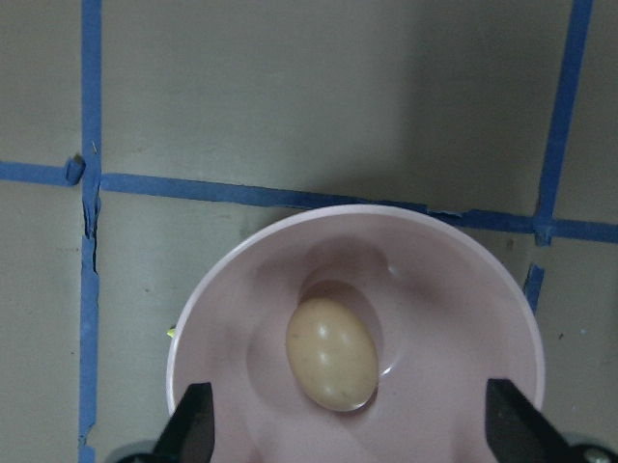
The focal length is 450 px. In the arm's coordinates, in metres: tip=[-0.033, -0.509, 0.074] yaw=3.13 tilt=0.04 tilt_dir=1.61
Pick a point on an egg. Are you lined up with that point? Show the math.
Egg: pixel (329, 342)
Spot straight below the gripper: (338, 338)
Error right in the image ≈ -0.005 m
Error up in the image ≈ -0.002 m
Image right, in the arm's axes = (cos(yaw), sin(yaw)) = (cos(3.13), sin(3.13)) = (-1.000, 0.012)
Image up, in the arm's axes = (-sin(yaw), cos(yaw)) = (-0.012, -1.000)
Move = error right * image right + error up * image up = -0.005 * (-1.000, 0.012) + (-0.002) * (-0.012, -1.000) = (0.005, 0.002) m
New position = tip + move = (-0.033, -0.509) + (0.005, 0.002) = (-0.028, -0.507) m
Distance to move = sqrt(0.005^2 + 0.002^2) = 0.005 m
Lined up (within 0.02 m)? 0.005 < 0.02, so yes
